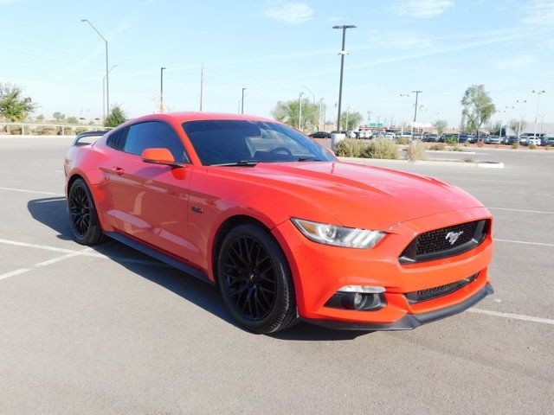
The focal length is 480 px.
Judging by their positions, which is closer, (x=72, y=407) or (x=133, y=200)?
(x=72, y=407)

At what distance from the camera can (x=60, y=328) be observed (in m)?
3.41

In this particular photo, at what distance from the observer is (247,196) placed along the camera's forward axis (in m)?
3.31

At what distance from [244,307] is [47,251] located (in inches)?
118

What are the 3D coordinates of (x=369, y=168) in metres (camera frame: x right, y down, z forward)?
(0.83, -0.35, 4.35)

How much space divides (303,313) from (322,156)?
213cm

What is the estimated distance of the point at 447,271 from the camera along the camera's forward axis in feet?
10.0

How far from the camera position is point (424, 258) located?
302cm

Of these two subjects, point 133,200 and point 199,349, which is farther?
point 133,200

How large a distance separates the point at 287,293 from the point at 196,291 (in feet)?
4.58

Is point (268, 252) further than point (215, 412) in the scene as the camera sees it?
Yes

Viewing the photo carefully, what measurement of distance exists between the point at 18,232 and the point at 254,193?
422cm

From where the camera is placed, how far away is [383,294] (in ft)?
9.47

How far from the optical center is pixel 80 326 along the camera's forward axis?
344cm

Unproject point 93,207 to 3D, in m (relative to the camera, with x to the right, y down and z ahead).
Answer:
(-2.00, 0.00, 5.28)

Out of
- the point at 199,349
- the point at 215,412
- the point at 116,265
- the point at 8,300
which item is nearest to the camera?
the point at 215,412

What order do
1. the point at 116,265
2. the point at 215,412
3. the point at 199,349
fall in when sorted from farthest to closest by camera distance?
the point at 116,265
the point at 199,349
the point at 215,412

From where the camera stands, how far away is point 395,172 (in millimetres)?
4262

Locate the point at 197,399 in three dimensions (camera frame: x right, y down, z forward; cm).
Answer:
(-42, 102, 255)

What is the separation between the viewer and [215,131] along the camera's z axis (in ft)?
14.2

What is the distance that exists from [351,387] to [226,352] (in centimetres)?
84

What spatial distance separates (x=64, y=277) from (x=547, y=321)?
4125mm

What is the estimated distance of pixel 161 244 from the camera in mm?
4219
